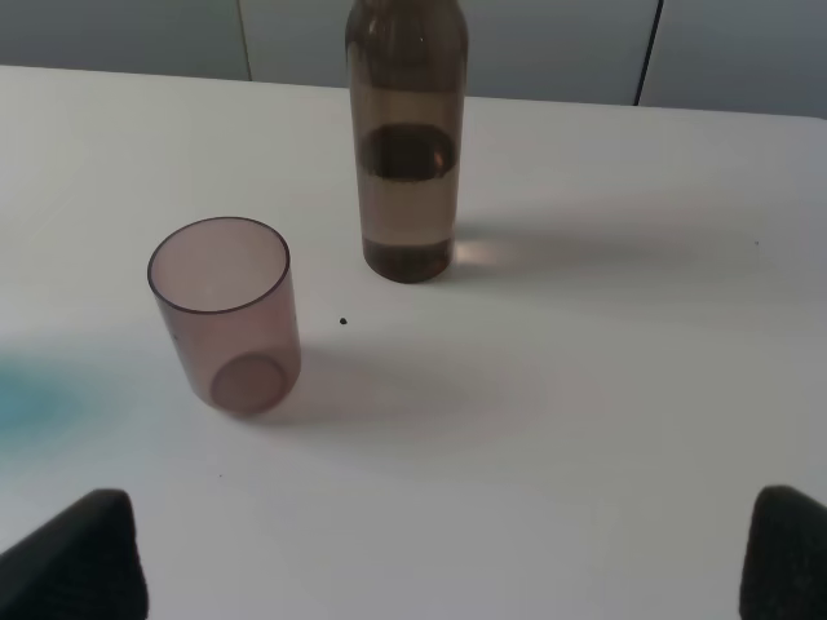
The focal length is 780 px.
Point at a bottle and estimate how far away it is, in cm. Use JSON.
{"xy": [406, 44], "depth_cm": 38.6}
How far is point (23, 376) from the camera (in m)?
0.452
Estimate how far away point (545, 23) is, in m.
0.727
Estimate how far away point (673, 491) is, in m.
0.411
